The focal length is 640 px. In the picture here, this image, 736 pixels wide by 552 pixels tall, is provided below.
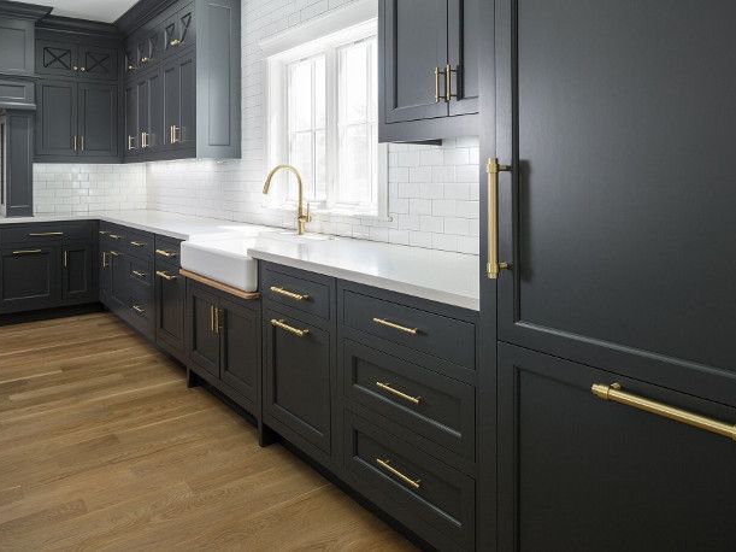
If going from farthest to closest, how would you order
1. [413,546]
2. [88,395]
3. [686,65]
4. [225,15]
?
[225,15] > [88,395] > [413,546] > [686,65]

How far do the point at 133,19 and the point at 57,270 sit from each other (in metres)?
2.29

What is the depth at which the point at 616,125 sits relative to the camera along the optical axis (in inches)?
51.8

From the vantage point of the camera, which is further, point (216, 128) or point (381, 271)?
point (216, 128)

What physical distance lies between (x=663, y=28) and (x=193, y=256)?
2778 mm

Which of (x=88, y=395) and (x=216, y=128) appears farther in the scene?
(x=216, y=128)

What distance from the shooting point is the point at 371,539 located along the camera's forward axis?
7.32 feet

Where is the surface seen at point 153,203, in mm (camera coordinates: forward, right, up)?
(6401, -2148, 730)

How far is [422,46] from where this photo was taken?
2306mm

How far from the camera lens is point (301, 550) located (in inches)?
85.2

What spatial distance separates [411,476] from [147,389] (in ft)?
7.47

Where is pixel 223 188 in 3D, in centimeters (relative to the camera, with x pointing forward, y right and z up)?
(493, -112, 67)

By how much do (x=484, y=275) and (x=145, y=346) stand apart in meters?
3.73

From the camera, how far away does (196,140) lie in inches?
176

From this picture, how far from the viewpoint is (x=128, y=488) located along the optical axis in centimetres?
261

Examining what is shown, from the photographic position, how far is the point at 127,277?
5017mm

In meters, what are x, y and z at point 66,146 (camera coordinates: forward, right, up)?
(5.93, -2.79, 1.20)

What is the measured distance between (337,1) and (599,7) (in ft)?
7.87

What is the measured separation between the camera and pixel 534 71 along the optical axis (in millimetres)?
1479

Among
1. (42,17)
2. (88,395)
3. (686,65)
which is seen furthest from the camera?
(42,17)

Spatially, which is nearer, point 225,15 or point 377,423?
point 377,423

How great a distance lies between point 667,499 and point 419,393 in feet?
2.78

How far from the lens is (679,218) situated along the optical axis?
1.21 meters
